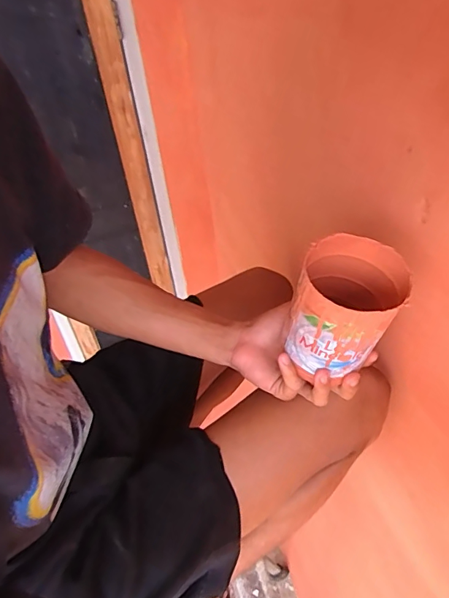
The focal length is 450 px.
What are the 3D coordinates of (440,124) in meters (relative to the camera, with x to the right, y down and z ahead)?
(0.172, -0.139, 0.355)

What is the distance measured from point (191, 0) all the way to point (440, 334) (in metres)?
0.993

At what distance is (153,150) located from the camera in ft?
4.346

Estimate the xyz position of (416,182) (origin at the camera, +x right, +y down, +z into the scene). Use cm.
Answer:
(17.4, -10.6, 40.5)

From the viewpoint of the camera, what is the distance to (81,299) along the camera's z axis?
0.480 meters

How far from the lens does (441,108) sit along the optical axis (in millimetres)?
350

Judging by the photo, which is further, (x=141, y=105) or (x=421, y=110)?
(x=141, y=105)

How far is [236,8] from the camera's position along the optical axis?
743 millimetres

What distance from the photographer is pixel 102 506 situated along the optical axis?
0.439 meters

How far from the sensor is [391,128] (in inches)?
16.49

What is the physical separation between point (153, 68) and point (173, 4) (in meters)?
0.160

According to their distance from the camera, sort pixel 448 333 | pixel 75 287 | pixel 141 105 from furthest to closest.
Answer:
pixel 141 105 > pixel 75 287 > pixel 448 333

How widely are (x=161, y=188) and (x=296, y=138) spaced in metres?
0.837

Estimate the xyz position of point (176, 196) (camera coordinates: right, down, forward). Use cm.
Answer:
(-15.0, -32.2, 141.1)

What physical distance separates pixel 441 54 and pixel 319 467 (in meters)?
0.392

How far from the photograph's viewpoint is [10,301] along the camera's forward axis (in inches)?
13.21

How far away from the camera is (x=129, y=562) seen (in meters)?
0.424

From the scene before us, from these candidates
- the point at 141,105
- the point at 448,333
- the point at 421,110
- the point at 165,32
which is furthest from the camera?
the point at 141,105

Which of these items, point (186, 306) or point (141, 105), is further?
point (141, 105)

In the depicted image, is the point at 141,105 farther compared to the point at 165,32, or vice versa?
the point at 141,105

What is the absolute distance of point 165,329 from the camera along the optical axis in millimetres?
493

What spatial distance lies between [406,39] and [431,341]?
27.2cm

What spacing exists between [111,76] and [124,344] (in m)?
0.826
